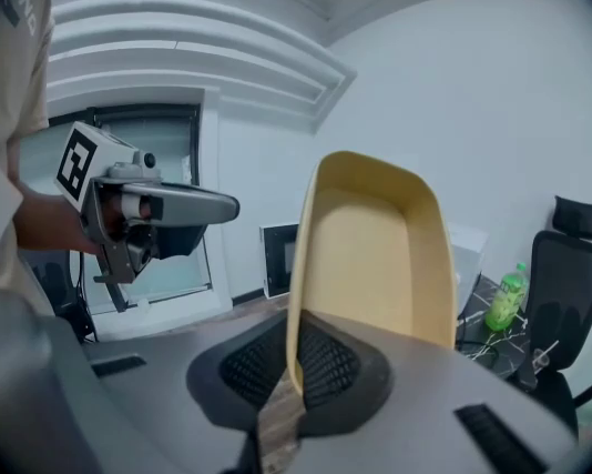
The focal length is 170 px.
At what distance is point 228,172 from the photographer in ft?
3.800

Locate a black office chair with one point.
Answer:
[572,275]

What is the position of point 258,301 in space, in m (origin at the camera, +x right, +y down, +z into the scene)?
(-0.351, 0.615, 1.529)

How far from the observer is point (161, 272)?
4.078 feet

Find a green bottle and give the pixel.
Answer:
[508,295]

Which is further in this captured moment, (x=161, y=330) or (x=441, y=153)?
(x=161, y=330)

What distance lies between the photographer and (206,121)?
0.930 meters

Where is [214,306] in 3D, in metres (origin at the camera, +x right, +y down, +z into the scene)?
(-0.700, 0.611, 1.318)

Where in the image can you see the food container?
(375,253)

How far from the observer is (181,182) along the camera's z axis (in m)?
1.196

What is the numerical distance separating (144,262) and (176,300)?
5.204 ft

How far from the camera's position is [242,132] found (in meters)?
1.130

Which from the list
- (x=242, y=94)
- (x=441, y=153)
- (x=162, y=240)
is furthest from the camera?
(x=242, y=94)

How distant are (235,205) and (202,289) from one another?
1.670 m

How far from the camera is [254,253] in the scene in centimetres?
143.6

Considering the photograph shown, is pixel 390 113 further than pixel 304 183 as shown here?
No

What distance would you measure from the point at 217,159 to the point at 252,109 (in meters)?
0.521

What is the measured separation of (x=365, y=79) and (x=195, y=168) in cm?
153.6

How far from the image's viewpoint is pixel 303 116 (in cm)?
138.2

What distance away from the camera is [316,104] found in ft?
4.530
